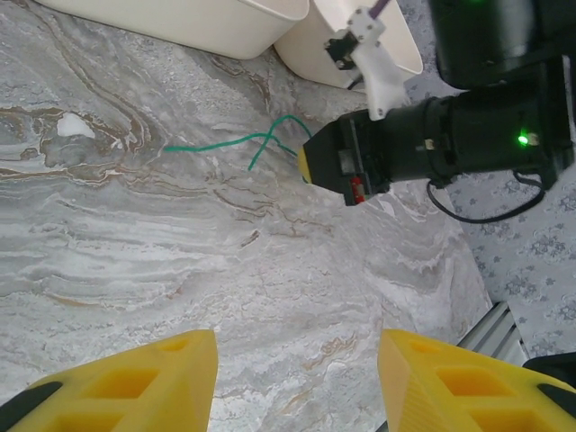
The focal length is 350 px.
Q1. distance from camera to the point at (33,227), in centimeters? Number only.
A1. 19.4

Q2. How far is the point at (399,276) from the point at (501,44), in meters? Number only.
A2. 0.295

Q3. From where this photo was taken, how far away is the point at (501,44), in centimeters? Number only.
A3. 18.6

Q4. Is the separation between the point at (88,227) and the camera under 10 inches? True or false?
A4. True.

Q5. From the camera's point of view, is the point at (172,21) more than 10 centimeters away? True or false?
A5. True.

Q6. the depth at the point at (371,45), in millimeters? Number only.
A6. 248

